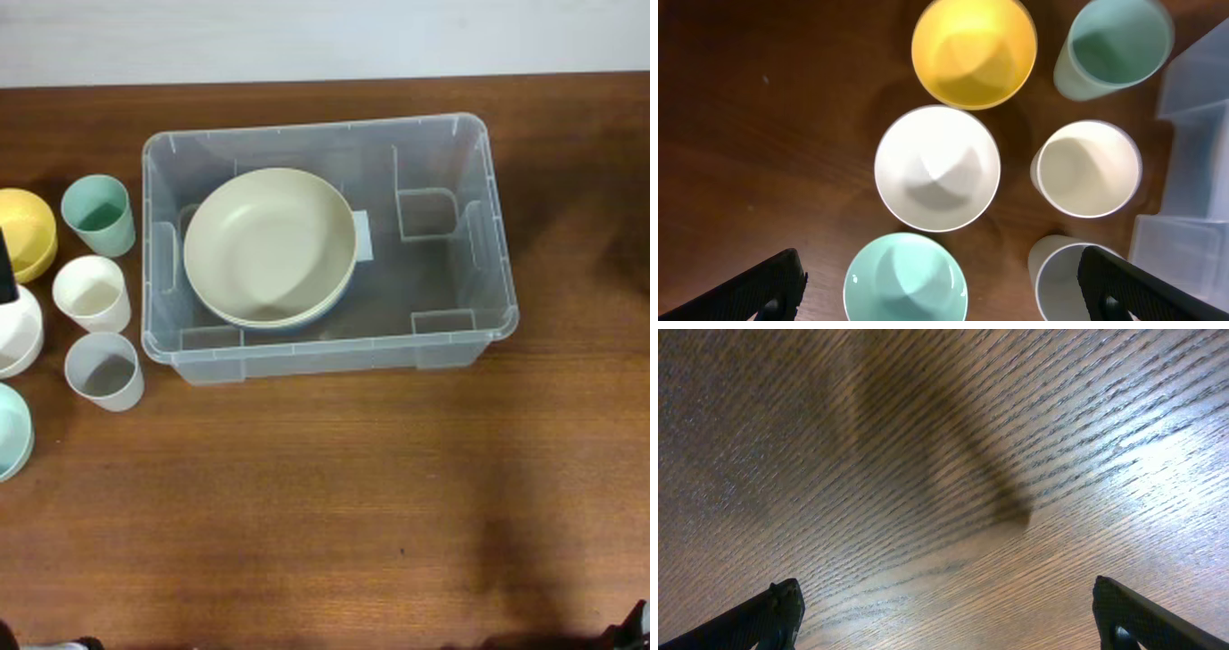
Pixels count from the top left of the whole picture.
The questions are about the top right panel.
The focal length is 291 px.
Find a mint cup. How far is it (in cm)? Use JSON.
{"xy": [1115, 44], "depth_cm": 27.2}
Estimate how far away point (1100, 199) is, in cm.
24.4
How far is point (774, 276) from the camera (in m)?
0.080
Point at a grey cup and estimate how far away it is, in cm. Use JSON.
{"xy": [1070, 281], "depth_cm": 28.2}
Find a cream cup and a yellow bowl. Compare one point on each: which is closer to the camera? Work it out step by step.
Cream cup: at (1088, 167), depth ≈ 28.0 cm
Yellow bowl: at (972, 50), depth ≈ 32.1 cm
Comparison: 28.0 < 32.1
Answer: cream cup
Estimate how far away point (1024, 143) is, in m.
0.315
